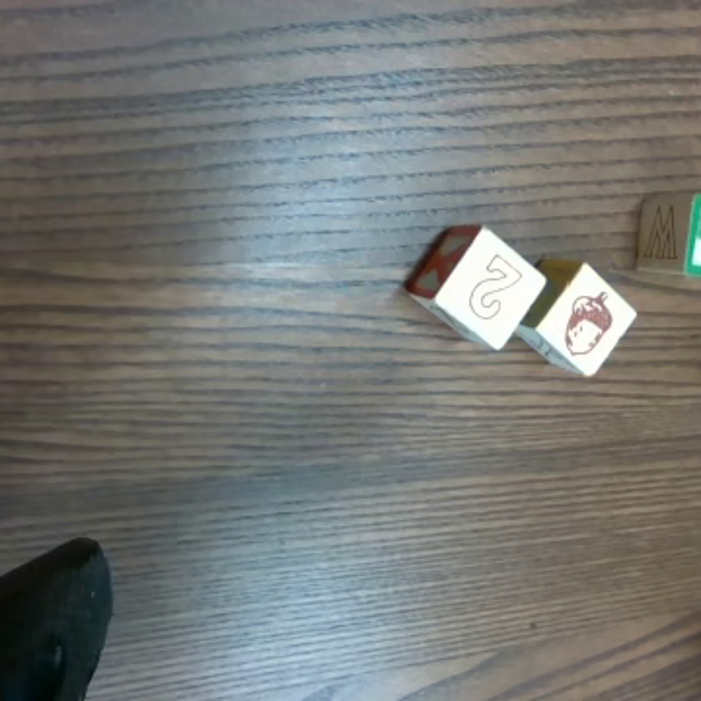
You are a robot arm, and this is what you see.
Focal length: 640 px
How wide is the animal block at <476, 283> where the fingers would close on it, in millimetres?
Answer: That'd be about 37 millimetres.
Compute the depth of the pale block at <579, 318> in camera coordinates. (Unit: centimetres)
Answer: Its depth is about 22.1 centimetres.
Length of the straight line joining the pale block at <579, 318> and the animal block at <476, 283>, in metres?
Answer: About 0.042 metres, straight-line.
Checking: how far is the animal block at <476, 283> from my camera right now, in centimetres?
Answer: 20.5 centimetres, roughly.
